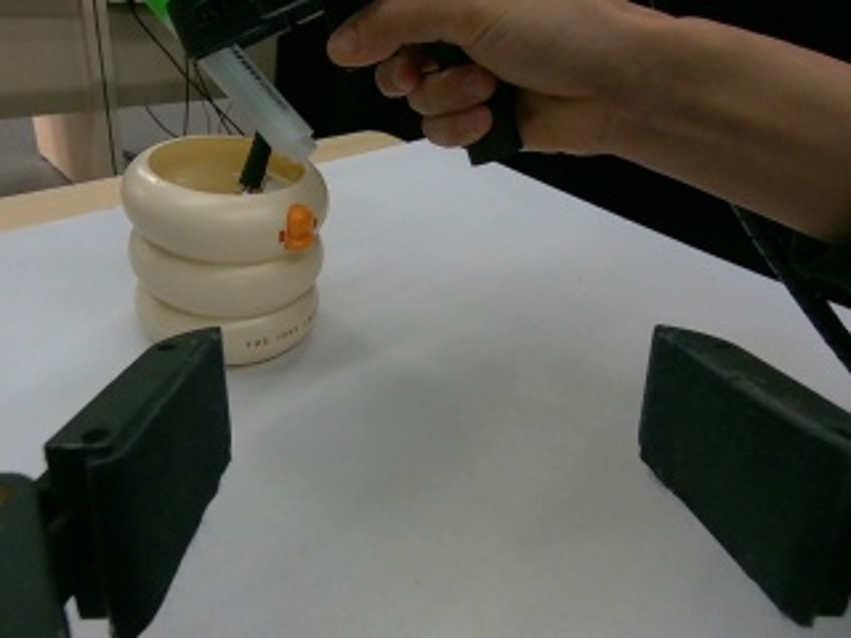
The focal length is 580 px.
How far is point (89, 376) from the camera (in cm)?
29.3
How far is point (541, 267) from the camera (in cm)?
46.9
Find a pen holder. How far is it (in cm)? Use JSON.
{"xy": [224, 243], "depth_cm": 26.7}
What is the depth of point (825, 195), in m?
0.220
